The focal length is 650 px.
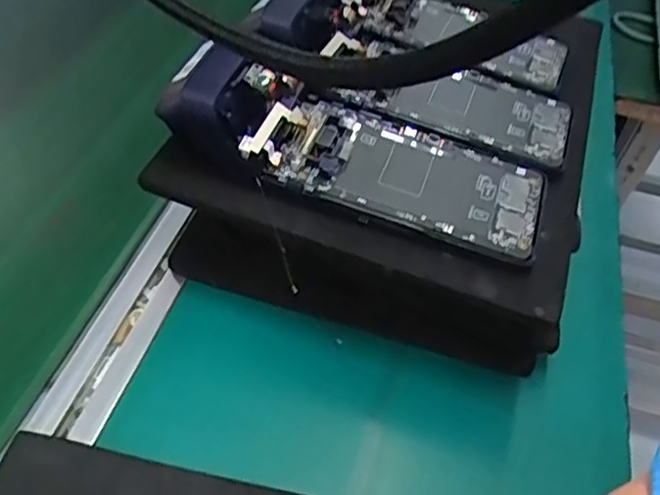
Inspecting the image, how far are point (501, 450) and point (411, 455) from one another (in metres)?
0.059

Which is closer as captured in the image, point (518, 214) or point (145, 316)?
point (518, 214)

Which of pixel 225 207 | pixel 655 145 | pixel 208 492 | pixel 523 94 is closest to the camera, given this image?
pixel 208 492

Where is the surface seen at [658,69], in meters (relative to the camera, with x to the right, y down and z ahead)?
(0.323, -0.175, 0.637)

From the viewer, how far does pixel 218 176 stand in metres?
0.368

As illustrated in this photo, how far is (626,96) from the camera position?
688 millimetres

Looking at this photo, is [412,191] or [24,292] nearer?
[412,191]

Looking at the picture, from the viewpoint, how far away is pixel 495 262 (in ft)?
1.180

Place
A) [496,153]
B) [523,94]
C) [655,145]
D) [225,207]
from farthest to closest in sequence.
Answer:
[655,145] > [523,94] > [496,153] > [225,207]

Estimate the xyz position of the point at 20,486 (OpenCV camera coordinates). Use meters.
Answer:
(-0.159, 0.123, 0.332)

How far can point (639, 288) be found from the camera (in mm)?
1426

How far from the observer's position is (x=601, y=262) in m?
0.453

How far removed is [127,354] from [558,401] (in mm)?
278

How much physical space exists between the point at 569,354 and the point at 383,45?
26.0cm

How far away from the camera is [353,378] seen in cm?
43.0

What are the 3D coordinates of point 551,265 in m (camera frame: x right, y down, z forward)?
(0.132, 0.011, 0.386)

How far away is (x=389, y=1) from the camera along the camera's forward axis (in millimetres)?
530

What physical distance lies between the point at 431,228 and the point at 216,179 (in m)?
0.125

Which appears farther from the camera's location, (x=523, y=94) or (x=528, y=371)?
(x=523, y=94)

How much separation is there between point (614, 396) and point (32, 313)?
1.250 feet

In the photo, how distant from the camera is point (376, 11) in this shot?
0.518 meters

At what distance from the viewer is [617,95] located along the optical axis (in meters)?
0.712

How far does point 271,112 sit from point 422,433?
231 millimetres
